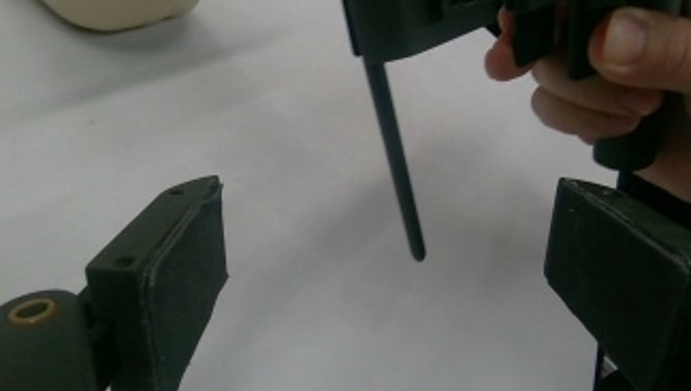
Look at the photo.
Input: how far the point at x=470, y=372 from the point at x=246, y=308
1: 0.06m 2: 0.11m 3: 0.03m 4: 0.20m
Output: 2
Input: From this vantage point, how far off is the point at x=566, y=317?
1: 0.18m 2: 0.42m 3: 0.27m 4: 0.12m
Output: 3
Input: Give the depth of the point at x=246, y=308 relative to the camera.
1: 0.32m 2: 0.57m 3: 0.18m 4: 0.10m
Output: 3
